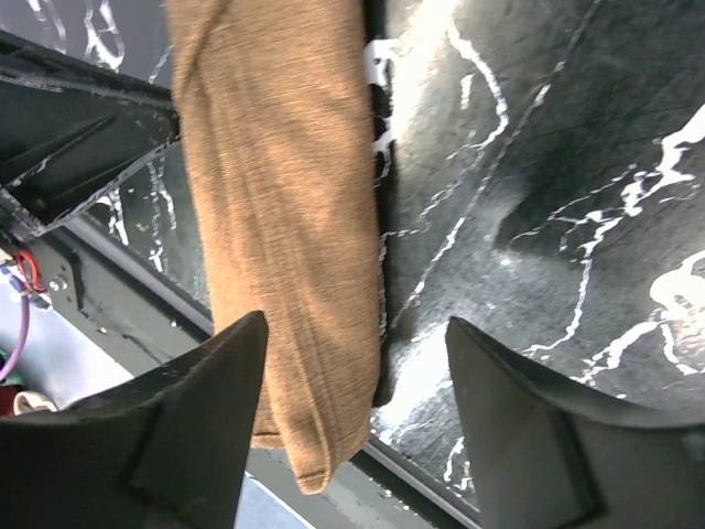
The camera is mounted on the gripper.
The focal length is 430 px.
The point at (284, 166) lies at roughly 0.169 metres from the camera.
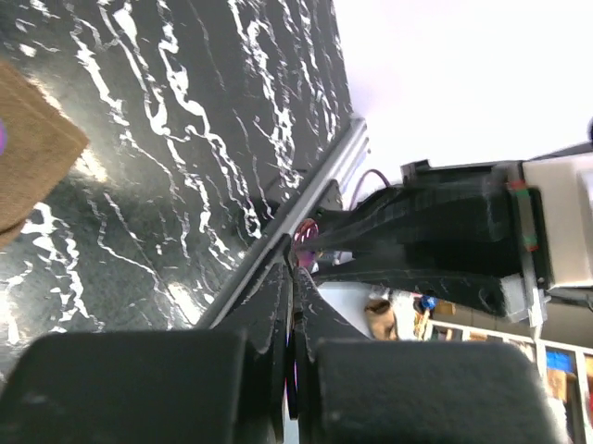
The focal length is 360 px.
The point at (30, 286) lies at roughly 0.226 metres from the camera.
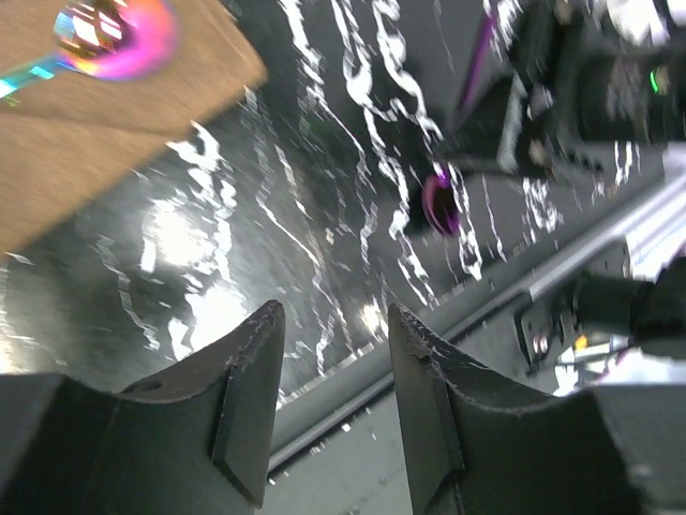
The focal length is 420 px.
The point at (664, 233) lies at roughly 0.537 metres from the camera.
